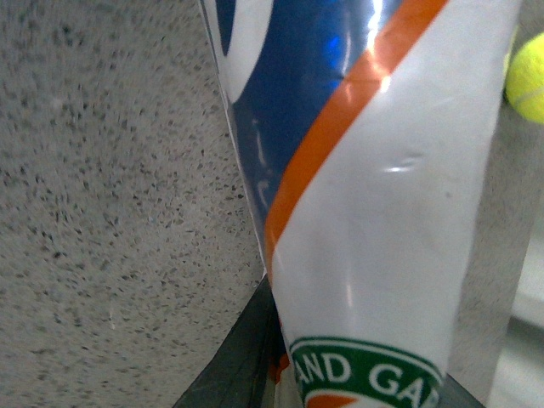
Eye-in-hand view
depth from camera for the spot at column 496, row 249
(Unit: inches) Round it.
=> ~13 in
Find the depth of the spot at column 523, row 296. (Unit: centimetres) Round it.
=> ~36 cm
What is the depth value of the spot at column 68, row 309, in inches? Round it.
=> ~5 in
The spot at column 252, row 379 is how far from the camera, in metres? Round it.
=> ~0.06 m
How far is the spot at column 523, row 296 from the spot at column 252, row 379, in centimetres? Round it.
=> ~41 cm
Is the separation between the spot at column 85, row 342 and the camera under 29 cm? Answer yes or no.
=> yes
